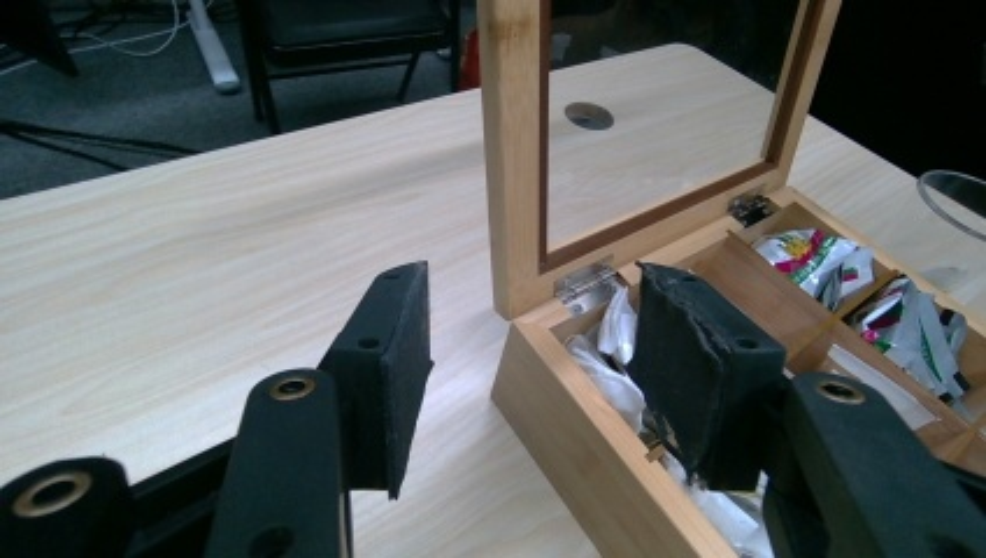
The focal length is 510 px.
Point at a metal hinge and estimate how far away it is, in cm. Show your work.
Location: (587, 287)
Edge pixels: (581, 271), (595, 306)
Apparent span = sqrt((595 - 581)^2 + (306 - 271)^2) = 38 px
Actual span ≈ 1.8 cm
Depth = focal length * actual span / apparent span = 510 * 1.8 / 38 = 24.2 cm
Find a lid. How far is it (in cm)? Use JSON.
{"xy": [647, 133], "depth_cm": 24.1}
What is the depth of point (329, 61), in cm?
101.8
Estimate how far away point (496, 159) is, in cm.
19.2
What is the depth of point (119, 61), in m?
1.56
